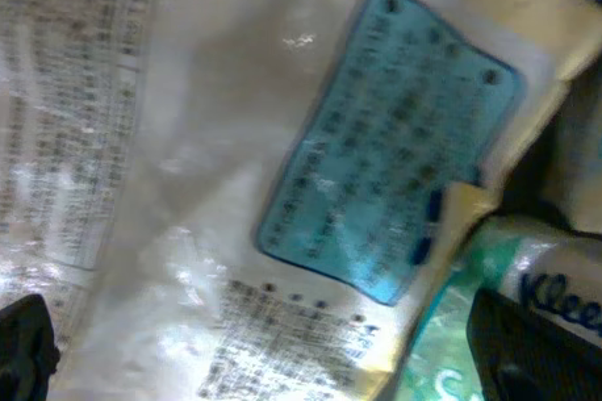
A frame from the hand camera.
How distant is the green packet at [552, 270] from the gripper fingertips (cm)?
The distance separating the green packet at [552, 270] from the fingertips is 6.3 cm.
